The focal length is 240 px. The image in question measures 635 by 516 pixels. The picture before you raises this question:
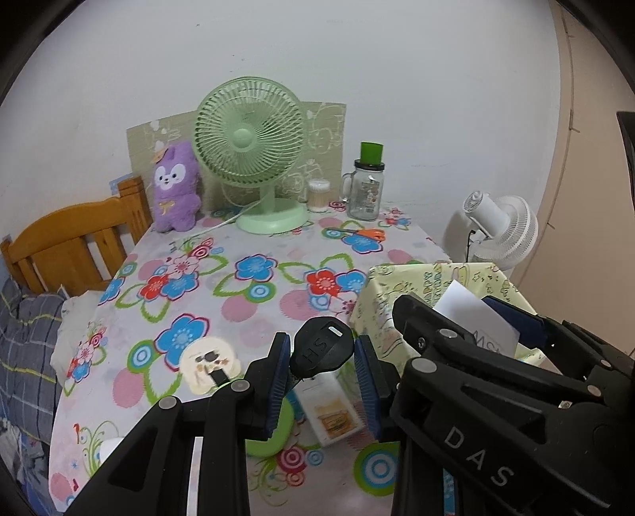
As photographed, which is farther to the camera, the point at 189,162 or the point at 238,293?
the point at 189,162

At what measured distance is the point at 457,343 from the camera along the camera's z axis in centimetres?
6.9

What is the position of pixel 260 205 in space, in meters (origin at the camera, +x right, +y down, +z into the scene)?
(-0.137, -0.166, 0.538)

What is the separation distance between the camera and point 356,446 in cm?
19.5

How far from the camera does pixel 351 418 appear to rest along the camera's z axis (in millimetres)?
201

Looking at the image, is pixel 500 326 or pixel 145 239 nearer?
pixel 500 326

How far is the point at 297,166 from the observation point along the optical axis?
606 mm

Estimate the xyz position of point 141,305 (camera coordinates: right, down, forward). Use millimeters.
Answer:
(-296, 46, 326)

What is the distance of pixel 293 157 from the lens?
401 mm

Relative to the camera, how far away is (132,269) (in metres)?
0.40

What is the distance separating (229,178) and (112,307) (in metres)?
0.33

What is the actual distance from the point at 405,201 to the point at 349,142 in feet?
0.89

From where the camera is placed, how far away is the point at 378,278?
0.26 m

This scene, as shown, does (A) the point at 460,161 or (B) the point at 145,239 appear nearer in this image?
(B) the point at 145,239

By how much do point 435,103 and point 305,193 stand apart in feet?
1.64

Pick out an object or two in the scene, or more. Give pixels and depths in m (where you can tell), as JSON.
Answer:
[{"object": "floral tablecloth", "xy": [245, 301], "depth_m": 0.347}, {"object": "green round lid", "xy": [273, 436]}, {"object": "purple plush toy", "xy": [174, 186], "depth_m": 0.467}, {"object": "glass mug jar", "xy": [366, 190]}, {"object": "green desk fan", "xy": [250, 150], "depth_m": 0.363}, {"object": "small white carton", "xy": [329, 413], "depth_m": 0.205}]

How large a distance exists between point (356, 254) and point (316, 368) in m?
0.36

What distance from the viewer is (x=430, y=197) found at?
0.74m
